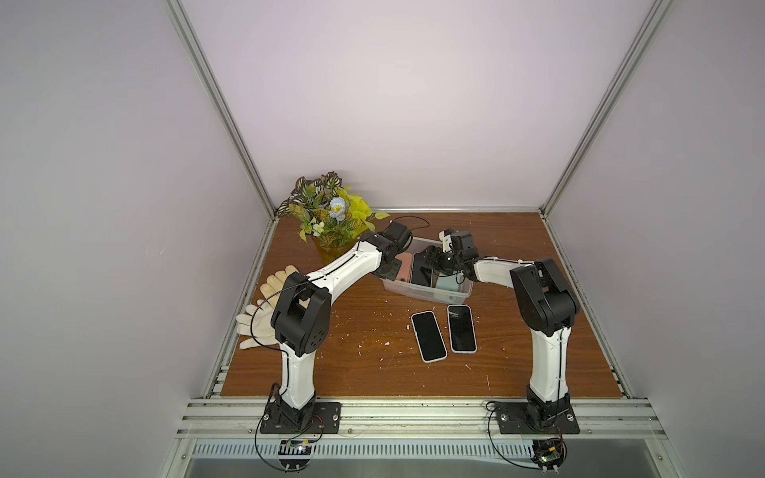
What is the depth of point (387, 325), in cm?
91.7
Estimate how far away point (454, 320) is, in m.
0.913
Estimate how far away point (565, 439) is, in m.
0.716
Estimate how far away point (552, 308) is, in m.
0.555
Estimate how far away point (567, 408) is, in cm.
66.5
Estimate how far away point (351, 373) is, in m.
0.828
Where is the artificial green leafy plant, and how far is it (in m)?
(331, 214), 0.870 m
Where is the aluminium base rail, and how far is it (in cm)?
(452, 429), 74.1 cm
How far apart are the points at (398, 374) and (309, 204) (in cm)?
59.7
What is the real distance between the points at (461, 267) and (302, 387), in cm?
49.3
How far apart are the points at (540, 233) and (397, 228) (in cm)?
73.4
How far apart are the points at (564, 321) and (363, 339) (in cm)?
55.5
